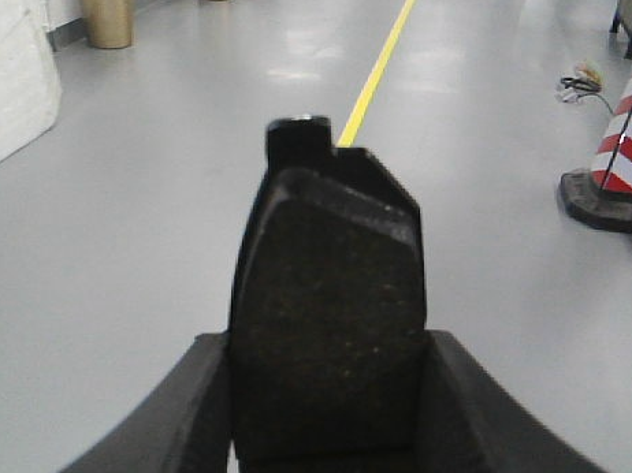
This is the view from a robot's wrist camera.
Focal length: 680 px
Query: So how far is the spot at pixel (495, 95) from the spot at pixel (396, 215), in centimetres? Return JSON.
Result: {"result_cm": 329.0}
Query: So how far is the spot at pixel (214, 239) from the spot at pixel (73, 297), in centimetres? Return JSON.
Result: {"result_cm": 43.8}
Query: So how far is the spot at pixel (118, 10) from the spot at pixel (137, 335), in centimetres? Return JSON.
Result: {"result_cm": 247.5}
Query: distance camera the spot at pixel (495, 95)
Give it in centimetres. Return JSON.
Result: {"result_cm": 322.9}
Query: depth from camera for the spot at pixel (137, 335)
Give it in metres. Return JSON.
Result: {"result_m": 1.650}
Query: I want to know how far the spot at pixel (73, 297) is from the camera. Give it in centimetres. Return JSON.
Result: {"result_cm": 177.4}
